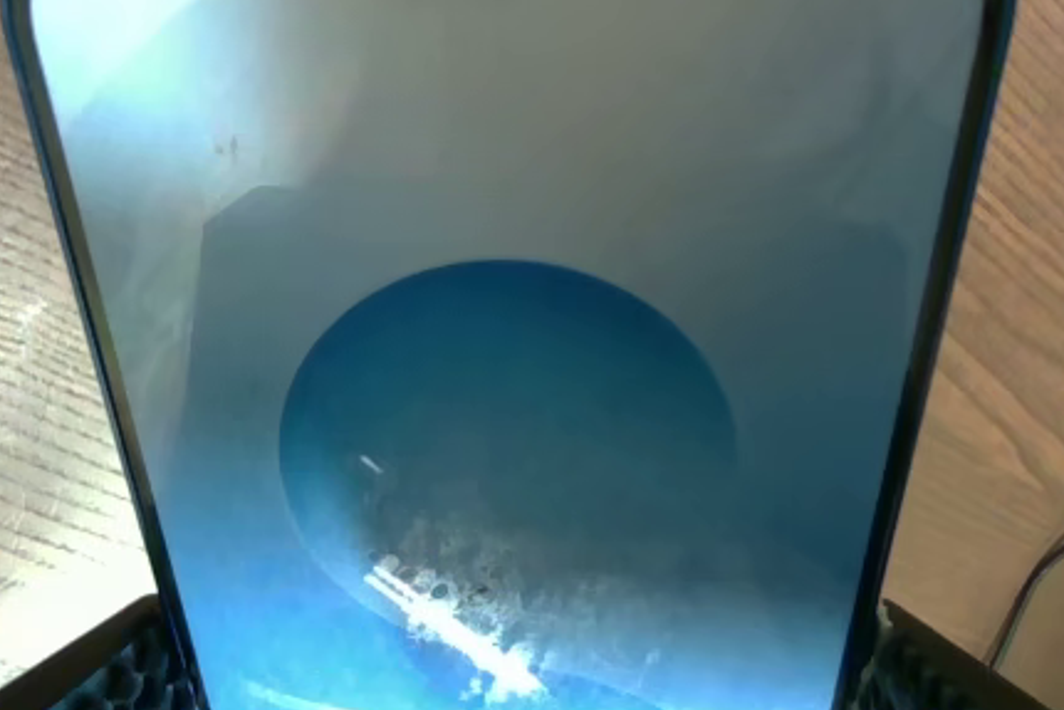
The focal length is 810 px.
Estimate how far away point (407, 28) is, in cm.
6.0
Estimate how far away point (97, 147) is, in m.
0.07
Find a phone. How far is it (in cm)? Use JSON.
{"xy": [508, 176], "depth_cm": 6.5}
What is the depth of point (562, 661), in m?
0.09
